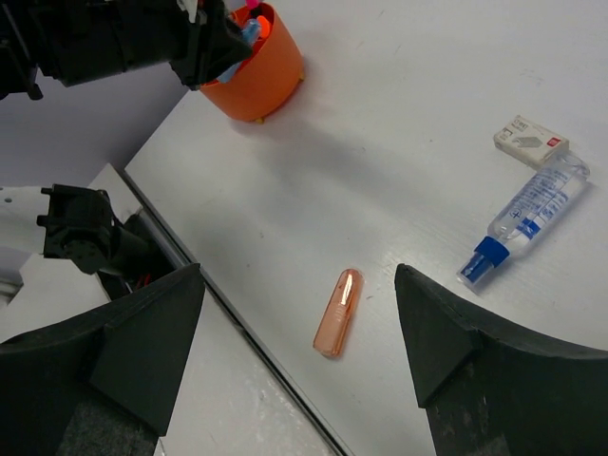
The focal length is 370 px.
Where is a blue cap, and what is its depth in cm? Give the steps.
Location: (490, 252)
Opposite edges: (465, 278), (500, 243)
Apparent size = √((500 - 465)² + (278 - 243)²) = 49 px
True size ≈ 3.9 cm
Depth = focal length · true size / apparent size = 370 · 3.9 / 49 = 29.4 cm
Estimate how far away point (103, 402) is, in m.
0.08
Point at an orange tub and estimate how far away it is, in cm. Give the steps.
Location: (267, 78)
Opposite edges: (227, 115), (288, 33)
Apparent size = √((288 - 227)² + (115 - 33)²) = 102 px
True size ≈ 13.9 cm
Depth = focal length · true size / apparent size = 370 · 13.9 / 102 = 50.4 cm
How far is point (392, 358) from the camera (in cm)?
32.1
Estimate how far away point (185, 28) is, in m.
0.33
